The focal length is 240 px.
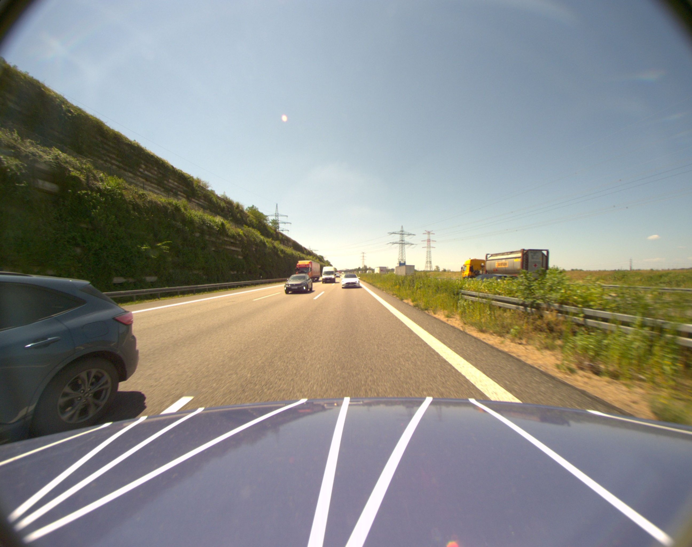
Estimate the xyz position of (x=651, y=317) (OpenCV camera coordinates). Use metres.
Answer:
(4.47, 0.61, 3.57)

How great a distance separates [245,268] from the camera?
124ft

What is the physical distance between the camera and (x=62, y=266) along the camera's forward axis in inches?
536

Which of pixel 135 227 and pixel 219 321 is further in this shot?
pixel 135 227

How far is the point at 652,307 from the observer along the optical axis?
3958 millimetres

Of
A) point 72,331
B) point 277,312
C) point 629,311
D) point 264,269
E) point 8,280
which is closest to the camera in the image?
point 72,331

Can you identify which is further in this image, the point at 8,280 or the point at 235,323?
the point at 8,280

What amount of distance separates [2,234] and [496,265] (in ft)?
119

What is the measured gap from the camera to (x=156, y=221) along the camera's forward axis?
21.8m

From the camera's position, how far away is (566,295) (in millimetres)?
4786

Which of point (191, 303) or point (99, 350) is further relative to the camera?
point (191, 303)

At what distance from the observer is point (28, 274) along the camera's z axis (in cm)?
1243

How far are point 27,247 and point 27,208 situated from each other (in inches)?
94.2

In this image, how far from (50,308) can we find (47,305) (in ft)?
0.46

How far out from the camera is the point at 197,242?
1058 inches

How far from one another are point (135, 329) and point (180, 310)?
34.0 ft

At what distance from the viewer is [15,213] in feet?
40.4

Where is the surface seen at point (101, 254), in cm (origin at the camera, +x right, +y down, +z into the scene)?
(-1634, -145, 1617)

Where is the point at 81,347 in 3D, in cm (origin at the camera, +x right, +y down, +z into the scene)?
(-269, 71, 246)

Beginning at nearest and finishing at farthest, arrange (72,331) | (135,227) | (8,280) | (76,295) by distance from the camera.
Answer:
(72,331)
(76,295)
(8,280)
(135,227)

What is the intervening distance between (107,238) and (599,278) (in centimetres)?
4425

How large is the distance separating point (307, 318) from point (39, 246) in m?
15.5

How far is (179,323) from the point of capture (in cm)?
878
